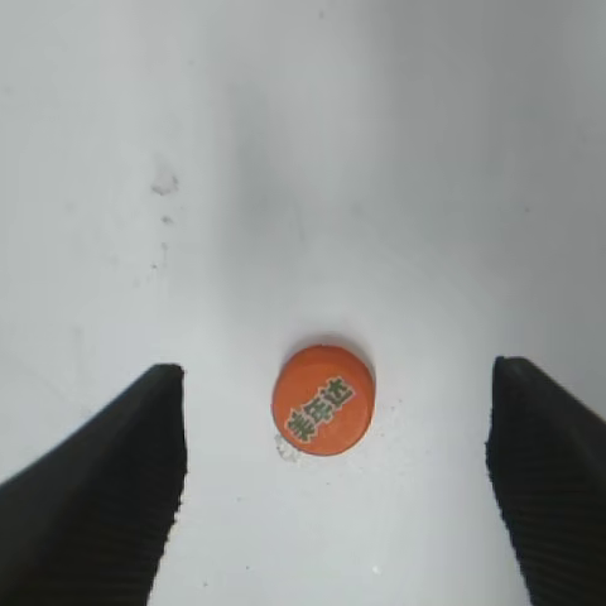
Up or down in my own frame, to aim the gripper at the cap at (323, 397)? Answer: You'd move down.
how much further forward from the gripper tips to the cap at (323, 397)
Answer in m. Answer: Still 0.042 m.
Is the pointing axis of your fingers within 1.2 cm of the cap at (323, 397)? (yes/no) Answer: no
